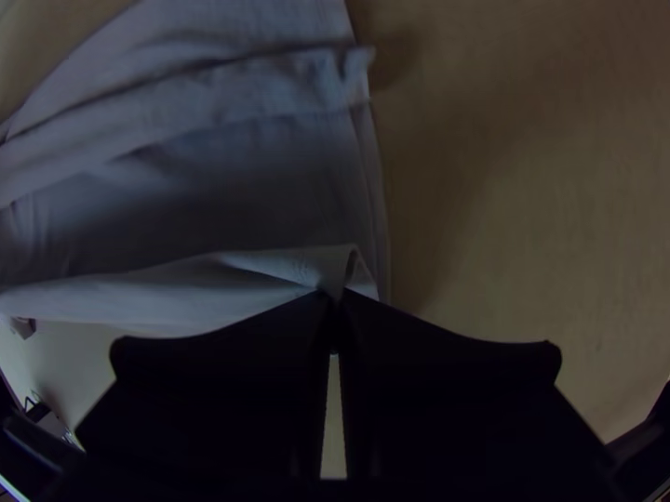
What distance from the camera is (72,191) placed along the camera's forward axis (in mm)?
194

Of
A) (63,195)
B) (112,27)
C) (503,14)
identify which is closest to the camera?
(503,14)

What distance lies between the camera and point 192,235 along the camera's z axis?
0.173 meters

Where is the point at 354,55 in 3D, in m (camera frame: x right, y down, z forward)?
(0.010, -0.100, 0.142)

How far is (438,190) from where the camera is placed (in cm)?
16.5

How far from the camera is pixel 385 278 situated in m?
0.184

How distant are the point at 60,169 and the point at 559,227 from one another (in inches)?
14.52

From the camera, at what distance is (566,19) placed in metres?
0.119

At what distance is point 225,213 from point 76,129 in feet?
0.512

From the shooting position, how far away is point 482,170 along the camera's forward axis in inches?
6.25

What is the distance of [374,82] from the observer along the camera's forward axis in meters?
0.152

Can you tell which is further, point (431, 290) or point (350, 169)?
point (431, 290)

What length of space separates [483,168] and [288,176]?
10.6 cm

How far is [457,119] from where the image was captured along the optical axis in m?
0.152

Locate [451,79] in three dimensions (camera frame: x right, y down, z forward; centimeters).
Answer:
(6.4, -9.1, 14.6)

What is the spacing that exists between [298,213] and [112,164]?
14.6 cm

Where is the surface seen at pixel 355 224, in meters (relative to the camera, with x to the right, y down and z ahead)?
(0.010, -0.013, 0.162)

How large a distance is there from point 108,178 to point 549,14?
0.318 m

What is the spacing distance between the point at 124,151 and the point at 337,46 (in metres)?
0.154

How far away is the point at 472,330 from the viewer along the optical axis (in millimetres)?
189

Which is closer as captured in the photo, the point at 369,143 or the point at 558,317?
the point at 369,143

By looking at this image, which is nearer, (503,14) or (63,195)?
(503,14)

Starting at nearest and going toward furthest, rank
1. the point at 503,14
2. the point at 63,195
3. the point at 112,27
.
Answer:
the point at 503,14, the point at 112,27, the point at 63,195
